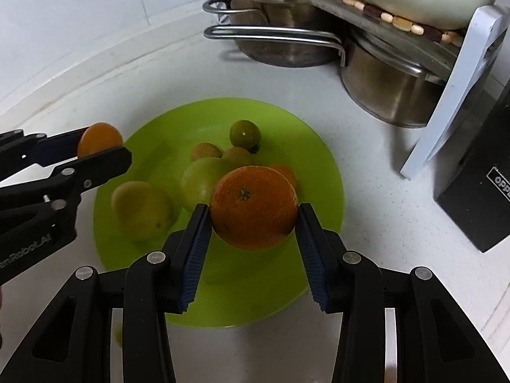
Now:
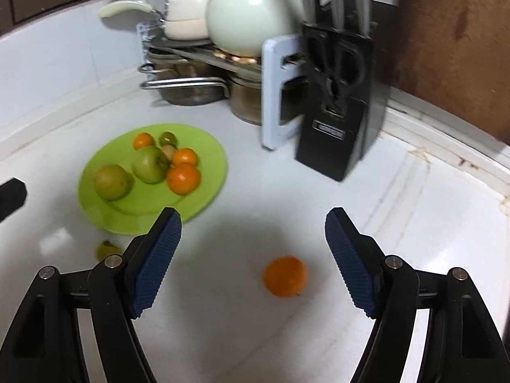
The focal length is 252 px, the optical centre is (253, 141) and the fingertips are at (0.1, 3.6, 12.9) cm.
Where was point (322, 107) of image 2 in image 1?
out of view
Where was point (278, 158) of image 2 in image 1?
[412, 192]
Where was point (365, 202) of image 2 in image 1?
[495, 284]
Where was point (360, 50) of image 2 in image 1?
out of view
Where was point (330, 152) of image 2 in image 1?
[487, 212]
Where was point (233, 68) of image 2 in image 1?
[372, 27]
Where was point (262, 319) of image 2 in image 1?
out of view
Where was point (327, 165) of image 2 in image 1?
[474, 225]
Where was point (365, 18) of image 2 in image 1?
out of view
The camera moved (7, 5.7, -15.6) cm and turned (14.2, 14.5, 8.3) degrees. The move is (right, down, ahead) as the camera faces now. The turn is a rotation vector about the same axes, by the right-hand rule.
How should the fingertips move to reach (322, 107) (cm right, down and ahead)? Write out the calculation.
Same point in image 1: out of view, so can't triangulate
Depth by eye ~ 30.5 cm
Right of the camera ~ 8.6 cm
Down from the camera ~ -4.3 cm
From the fingertips = (right, down, depth) - fingertips = (8.6, -4.3, 30.5) - (0.1, 3.6, 12.9) = (8.5, -7.9, 17.6) cm
If I closed now, would that point be between the fingertips? no
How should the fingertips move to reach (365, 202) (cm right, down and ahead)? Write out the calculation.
Same point in image 1: (495, 284)
Lens distortion: too large to triangulate
Depth by eye ~ 29.6 cm
Right of the camera ~ 14.4 cm
Down from the camera ~ 7.8 cm
From the fingertips = (right, down, depth) - fingertips = (14.4, 7.8, 29.6) - (0.1, 3.6, 12.9) = (14.3, 4.2, 16.7) cm
If I closed now, would that point be between the fingertips? no
